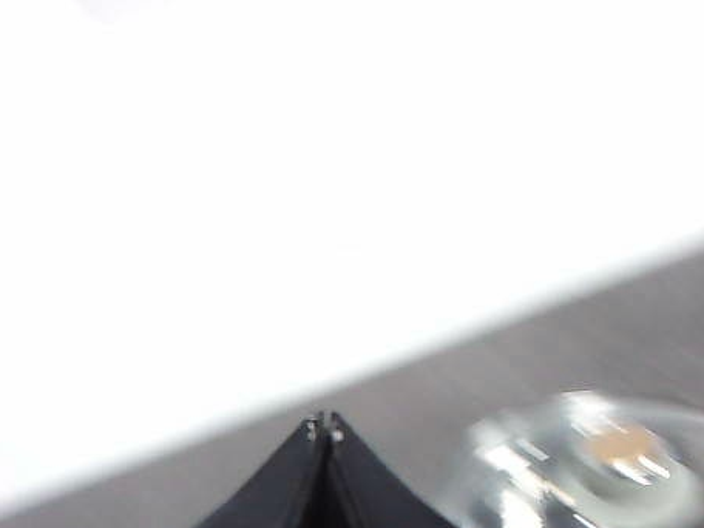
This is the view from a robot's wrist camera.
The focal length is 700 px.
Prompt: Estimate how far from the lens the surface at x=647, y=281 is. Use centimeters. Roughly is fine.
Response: About 92cm.

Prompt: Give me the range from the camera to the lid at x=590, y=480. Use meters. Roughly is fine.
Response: 0.39m from the camera.

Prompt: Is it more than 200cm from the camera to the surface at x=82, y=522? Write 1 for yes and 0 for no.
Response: 0

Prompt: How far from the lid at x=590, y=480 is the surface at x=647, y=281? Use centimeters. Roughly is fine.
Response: Close to 59cm.

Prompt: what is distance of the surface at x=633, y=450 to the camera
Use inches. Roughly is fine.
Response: I'd estimate 15in.

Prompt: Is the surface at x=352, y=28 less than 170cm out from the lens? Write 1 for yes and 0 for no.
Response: 1

